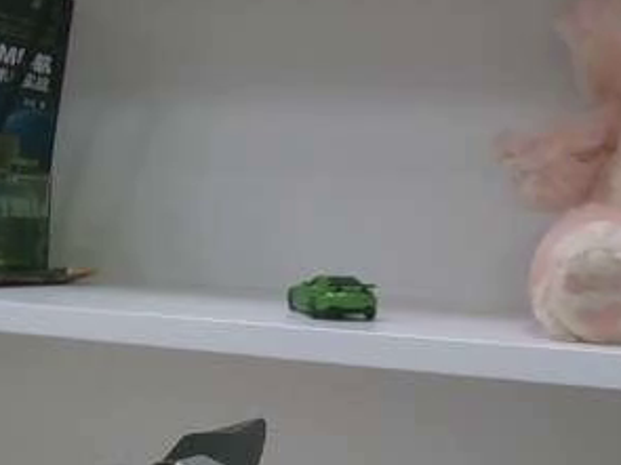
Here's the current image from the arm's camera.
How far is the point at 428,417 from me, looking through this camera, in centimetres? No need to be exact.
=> Roughly 65 cm.
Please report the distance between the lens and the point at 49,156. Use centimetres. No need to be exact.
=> Roughly 79 cm.
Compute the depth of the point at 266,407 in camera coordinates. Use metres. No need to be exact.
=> Roughly 0.71 m.
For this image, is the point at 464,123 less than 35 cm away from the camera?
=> No.
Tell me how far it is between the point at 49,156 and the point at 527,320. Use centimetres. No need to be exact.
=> Roughly 48 cm.
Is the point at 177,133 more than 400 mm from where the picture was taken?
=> Yes.
